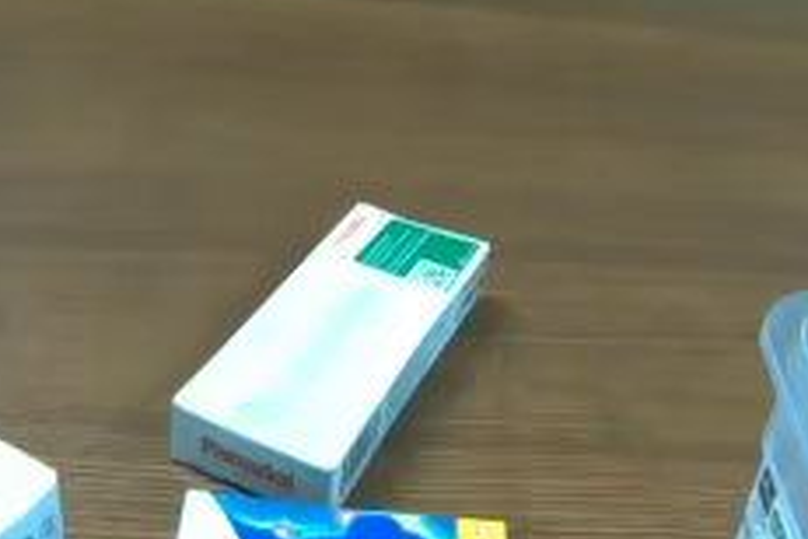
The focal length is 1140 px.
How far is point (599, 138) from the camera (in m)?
0.518
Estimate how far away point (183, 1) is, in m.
0.582
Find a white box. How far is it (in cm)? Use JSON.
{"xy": [285, 414], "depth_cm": 30.5}
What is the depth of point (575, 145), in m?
0.508
